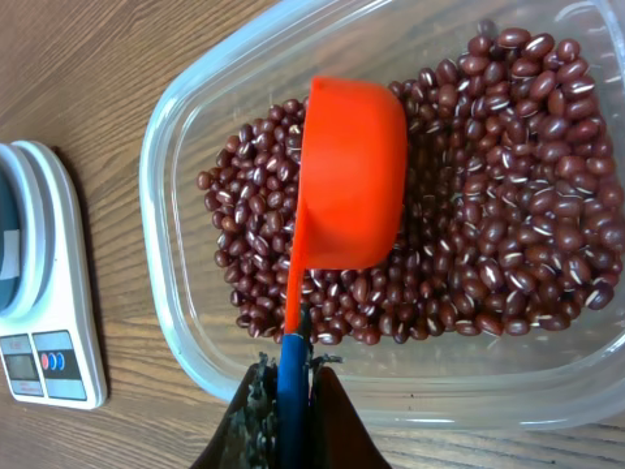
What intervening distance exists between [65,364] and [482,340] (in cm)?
30.1

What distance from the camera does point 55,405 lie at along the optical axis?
370 millimetres

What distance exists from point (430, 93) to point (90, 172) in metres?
0.28

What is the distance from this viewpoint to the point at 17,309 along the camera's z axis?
320mm

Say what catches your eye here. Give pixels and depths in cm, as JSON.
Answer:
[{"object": "tub", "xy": [621, 378], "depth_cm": 8.0}, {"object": "scale", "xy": [42, 313], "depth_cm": 32.7}, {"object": "orange scoop", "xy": [350, 170], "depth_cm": 11.4}]

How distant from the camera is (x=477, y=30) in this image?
158 mm

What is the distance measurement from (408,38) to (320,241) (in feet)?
0.34

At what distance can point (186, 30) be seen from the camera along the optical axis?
25.4cm

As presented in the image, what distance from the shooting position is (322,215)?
11.6 centimetres

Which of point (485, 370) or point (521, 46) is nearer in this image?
point (521, 46)

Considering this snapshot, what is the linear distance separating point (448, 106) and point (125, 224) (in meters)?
0.24

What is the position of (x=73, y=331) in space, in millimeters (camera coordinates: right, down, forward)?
(-173, 70, 303)

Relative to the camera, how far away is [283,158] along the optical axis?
15.2cm

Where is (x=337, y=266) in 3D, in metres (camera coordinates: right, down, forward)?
(0.008, 0.010, 0.130)

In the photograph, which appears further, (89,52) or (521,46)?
(89,52)

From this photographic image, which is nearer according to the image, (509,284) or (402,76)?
(509,284)

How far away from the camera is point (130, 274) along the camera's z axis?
296mm

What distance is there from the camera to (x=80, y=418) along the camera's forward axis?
344mm
